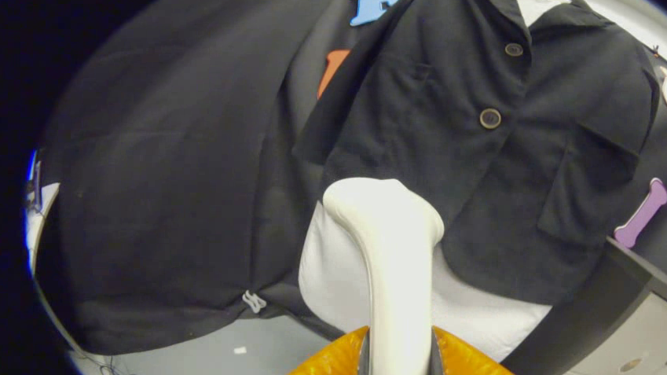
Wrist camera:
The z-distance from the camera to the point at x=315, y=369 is 3 in.
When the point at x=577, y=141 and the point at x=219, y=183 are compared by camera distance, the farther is the point at x=219, y=183.
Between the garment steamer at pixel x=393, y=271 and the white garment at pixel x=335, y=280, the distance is 7 in.
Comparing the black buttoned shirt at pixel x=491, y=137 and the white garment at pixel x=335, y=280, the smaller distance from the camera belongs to the black buttoned shirt.
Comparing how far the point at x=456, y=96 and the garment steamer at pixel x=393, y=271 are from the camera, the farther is the point at x=456, y=96.
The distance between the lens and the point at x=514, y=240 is 8 in.
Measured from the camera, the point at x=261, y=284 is 48 in away.
